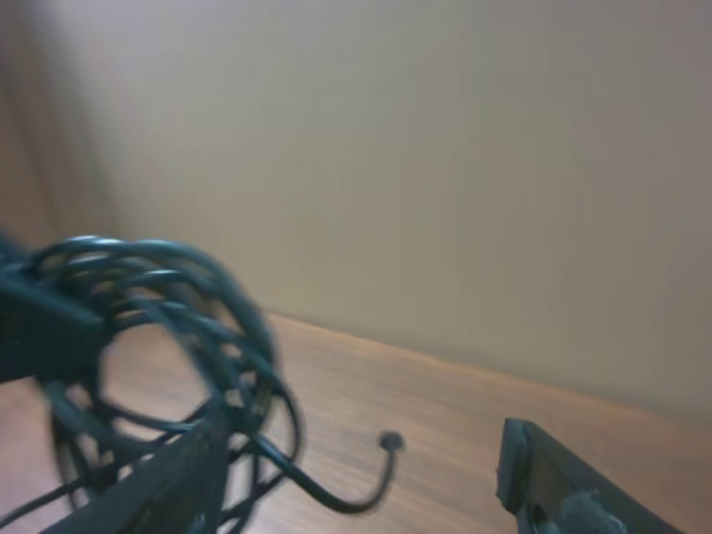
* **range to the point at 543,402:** 60.5 centimetres
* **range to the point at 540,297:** 60.8 centimetres
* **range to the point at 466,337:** 69.1 centimetres
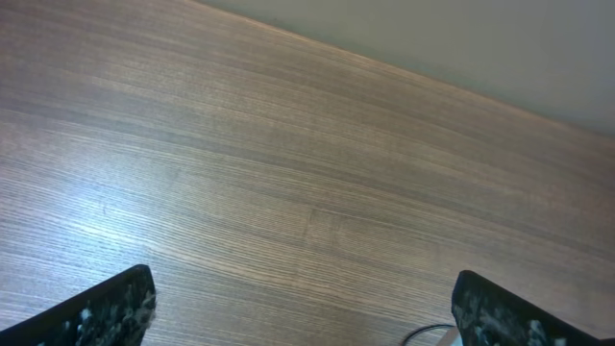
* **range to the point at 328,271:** 35.8 centimetres
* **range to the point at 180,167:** 37.7 centimetres
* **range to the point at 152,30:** 46.0 centimetres
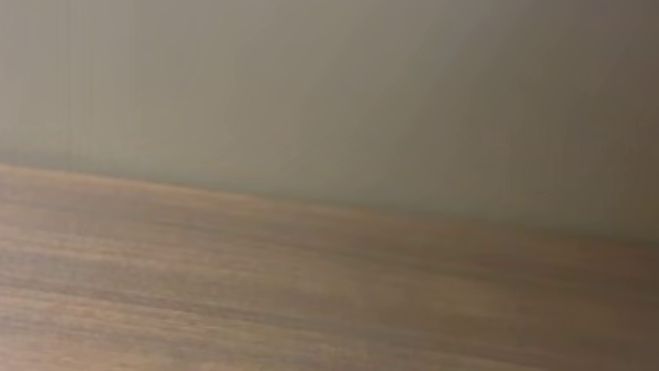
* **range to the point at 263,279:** 48.0 centimetres
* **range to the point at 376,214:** 64.7 centimetres
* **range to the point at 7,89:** 58.3 centimetres
